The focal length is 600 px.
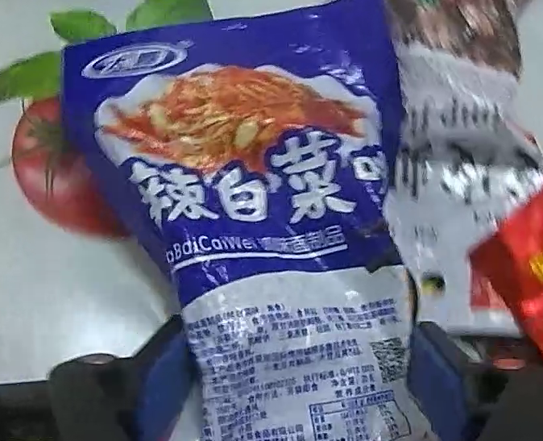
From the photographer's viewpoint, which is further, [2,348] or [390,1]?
[390,1]

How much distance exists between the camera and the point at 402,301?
14.9cm

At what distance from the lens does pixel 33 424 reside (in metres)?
0.088

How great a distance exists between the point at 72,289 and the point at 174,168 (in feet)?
0.152

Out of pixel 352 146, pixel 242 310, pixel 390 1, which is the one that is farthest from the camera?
pixel 390 1

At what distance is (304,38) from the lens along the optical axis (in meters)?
0.182

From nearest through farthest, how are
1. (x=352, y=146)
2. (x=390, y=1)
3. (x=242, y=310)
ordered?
(x=242, y=310) → (x=352, y=146) → (x=390, y=1)

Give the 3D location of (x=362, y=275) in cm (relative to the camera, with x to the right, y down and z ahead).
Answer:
(2.2, 1.4, 14.9)

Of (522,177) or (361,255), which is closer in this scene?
(361,255)

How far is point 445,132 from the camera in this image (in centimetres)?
18.2

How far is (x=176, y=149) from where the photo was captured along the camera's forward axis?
0.521 feet

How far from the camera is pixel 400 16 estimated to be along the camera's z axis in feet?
0.631

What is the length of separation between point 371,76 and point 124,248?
91 mm

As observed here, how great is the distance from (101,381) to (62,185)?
0.322ft

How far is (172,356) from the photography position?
0.126 metres

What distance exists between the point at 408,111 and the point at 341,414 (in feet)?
0.310

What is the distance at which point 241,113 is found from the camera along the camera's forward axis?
165 mm

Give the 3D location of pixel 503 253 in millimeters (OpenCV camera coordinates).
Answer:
(68, 10, 167)

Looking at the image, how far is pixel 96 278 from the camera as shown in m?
0.168

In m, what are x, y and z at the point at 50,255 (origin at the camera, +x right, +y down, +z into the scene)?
(-0.065, 0.010, 0.168)

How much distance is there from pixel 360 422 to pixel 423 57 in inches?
4.59

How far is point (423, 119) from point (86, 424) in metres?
0.139

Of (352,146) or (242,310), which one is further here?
(352,146)
